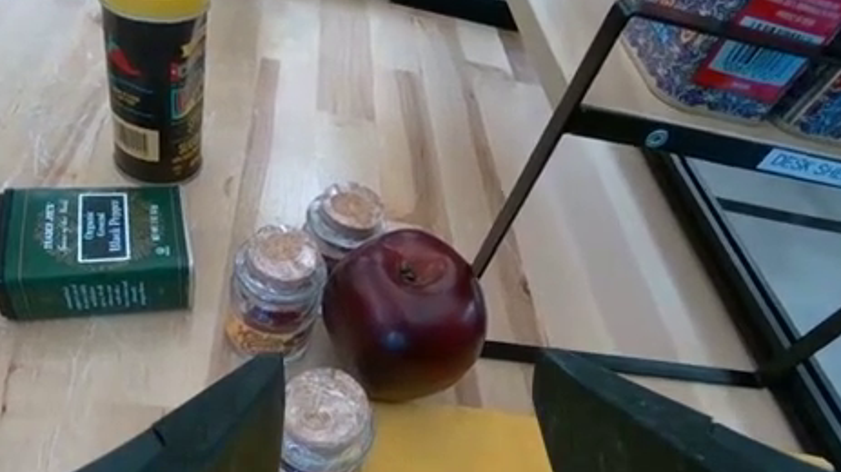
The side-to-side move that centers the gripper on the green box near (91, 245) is 5 inches left.
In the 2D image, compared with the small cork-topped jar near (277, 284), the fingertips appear lower.
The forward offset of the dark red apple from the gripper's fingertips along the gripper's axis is 5 inches.
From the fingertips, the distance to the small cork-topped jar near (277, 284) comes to 5 inches.
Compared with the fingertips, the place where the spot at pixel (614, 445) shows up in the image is lower.
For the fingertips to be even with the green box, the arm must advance 6 inches.
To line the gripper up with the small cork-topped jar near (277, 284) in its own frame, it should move 2 inches left and 1 inch down.
